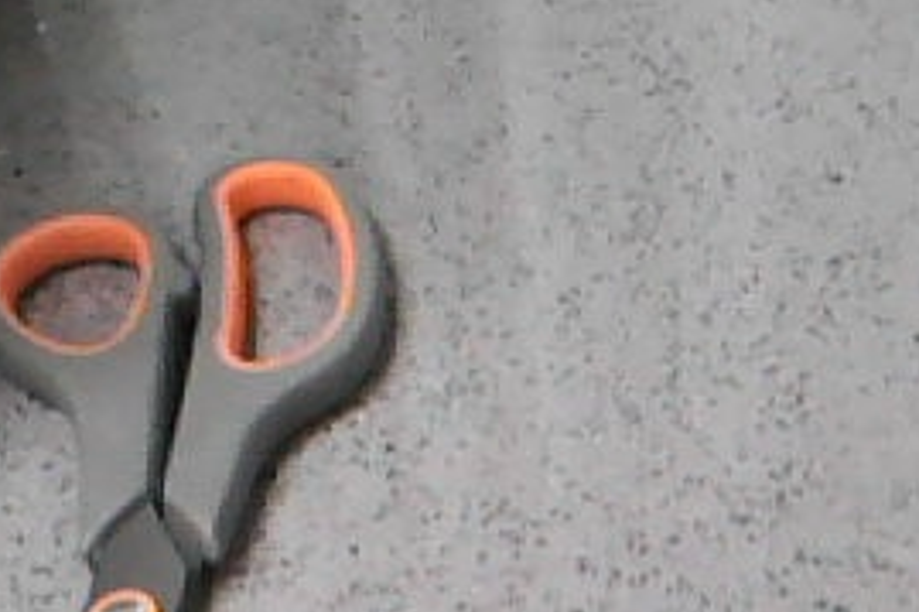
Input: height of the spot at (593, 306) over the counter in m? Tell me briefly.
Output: Its height is 0.000m.
